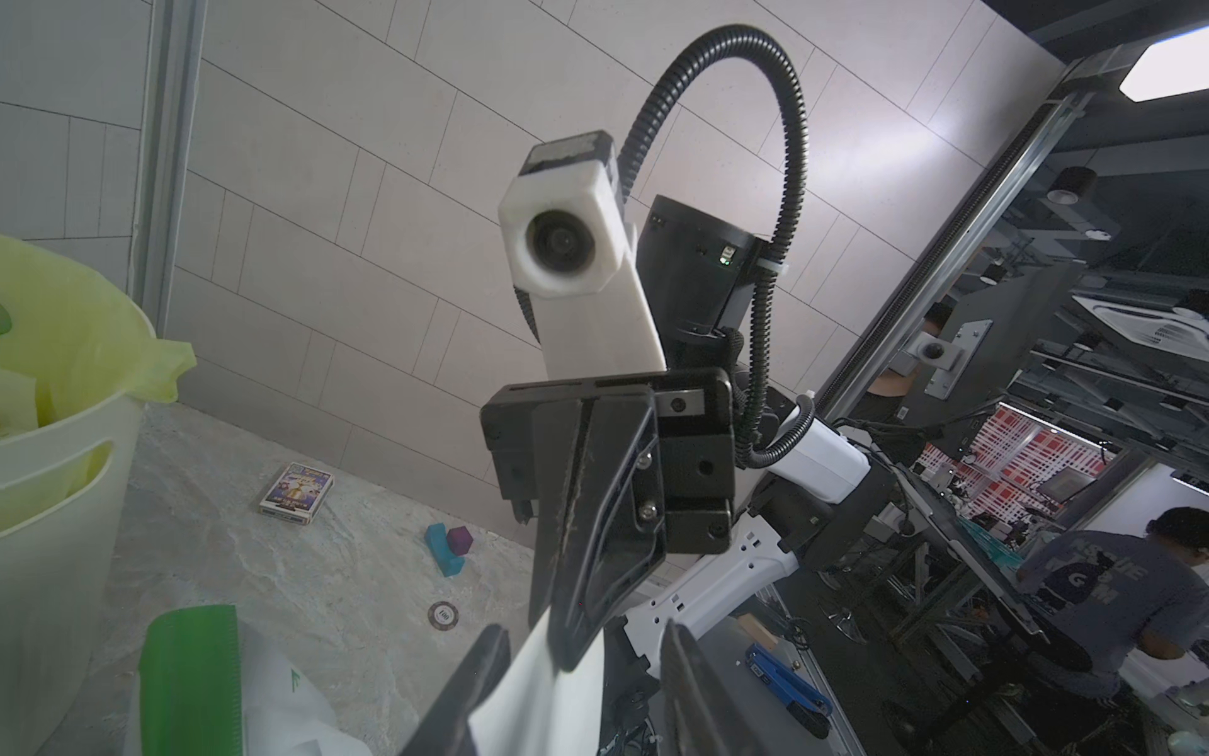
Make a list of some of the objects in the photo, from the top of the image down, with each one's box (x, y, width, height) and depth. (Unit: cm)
teal block: [425, 523, 40, 54], 60.3 cm
purple block: [446, 526, 28, 30], 62.8 cm
blue stapler: [745, 643, 88, 96], 69.6 cm

